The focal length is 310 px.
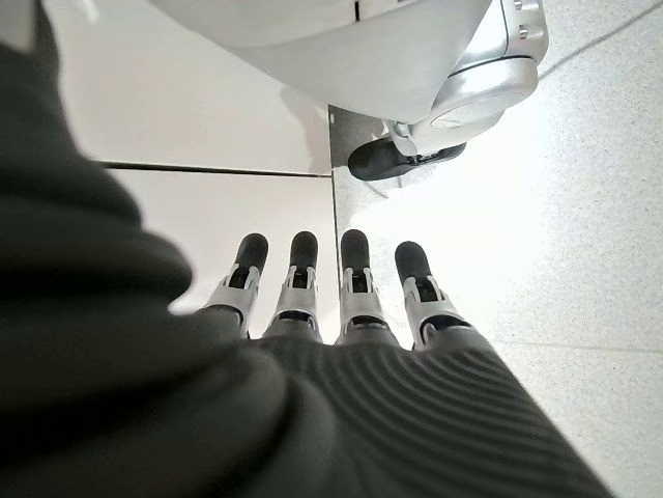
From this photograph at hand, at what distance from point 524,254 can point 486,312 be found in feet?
0.38

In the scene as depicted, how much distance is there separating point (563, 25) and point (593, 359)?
508 mm

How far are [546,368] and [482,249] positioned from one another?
22.9 cm

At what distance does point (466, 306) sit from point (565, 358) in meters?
0.17

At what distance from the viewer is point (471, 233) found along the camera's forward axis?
0.53 metres

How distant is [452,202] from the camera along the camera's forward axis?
0.53 metres

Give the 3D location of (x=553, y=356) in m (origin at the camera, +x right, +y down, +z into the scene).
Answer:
(0.414, 0.176, 0.514)

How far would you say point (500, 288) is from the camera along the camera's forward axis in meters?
0.53

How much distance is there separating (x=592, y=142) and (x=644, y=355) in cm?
33.7

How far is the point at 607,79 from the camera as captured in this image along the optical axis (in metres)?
0.42

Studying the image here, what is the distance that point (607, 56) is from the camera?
0.42 metres

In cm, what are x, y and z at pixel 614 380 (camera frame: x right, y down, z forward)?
(49.7, 20.8, 48.7)

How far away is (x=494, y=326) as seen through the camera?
0.54 metres

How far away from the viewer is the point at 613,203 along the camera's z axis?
1.478 ft

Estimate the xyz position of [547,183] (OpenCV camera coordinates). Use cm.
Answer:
(37.3, -10.4, 47.7)

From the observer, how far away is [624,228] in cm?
45.1

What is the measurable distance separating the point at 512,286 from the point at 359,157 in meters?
0.34

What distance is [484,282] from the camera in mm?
534
